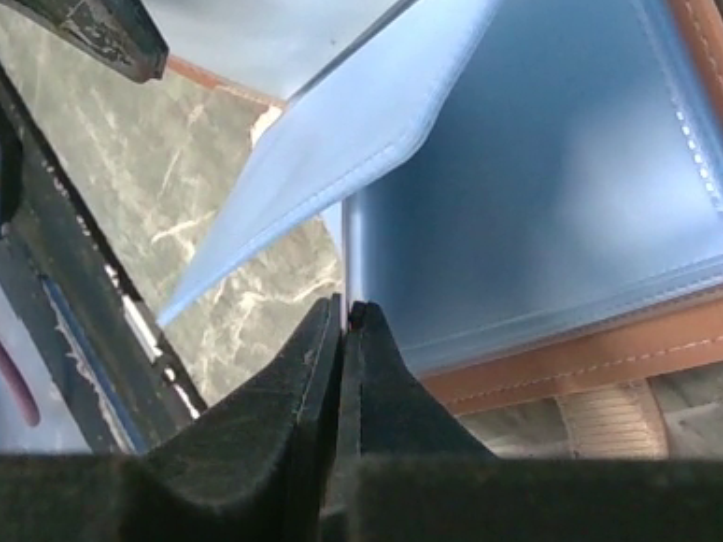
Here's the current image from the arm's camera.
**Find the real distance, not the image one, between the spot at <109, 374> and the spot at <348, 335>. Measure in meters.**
Best guess: 0.264 m.

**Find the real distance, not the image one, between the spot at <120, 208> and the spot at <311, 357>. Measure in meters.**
Best guess: 0.217 m.

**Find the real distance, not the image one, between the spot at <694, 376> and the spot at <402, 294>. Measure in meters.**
Best guess: 0.060 m.

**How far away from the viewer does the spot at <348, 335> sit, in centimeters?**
Close to 12.4 cm.

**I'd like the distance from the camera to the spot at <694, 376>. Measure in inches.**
5.4 in, roughly.

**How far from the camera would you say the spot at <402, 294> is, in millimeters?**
The spot at <402, 294> sits about 171 mm away.

